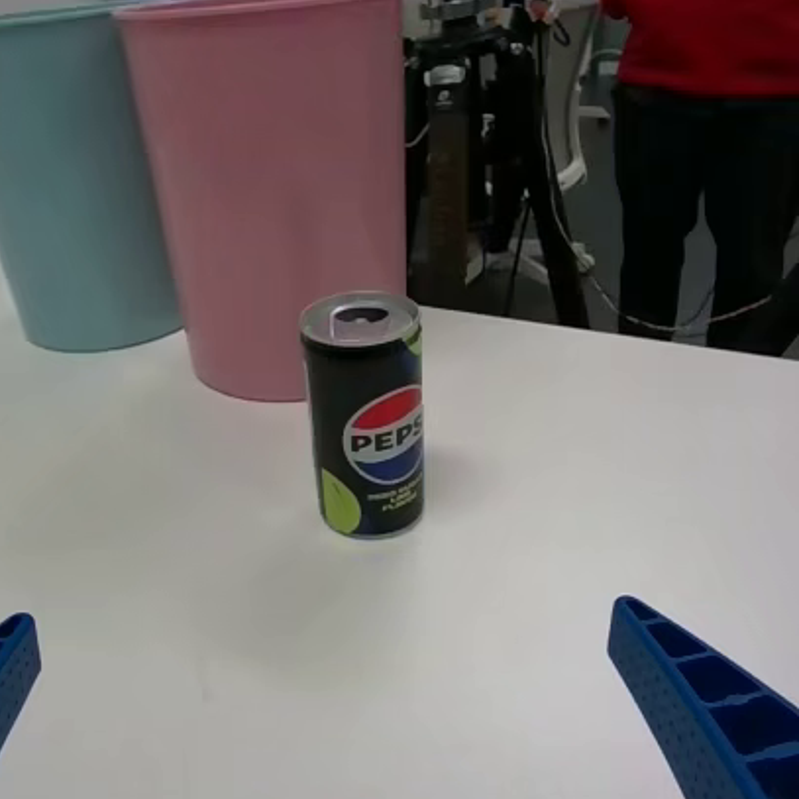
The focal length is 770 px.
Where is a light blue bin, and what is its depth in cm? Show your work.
Location: (53, 167)
Edge pixels: (30, 15), (82, 352)
Size in the image = √((82 − 30)² + (352 − 15)²) = 341 px
True size ≈ 22.3 cm
Distance = focal length × true size ÷ size in the image = 770 × 22.3 ÷ 341 = 50.4 cm
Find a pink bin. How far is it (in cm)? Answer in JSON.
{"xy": [273, 179], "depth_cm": 40.5}
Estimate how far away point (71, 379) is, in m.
0.53
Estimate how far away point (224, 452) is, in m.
0.43
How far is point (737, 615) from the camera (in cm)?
30.3
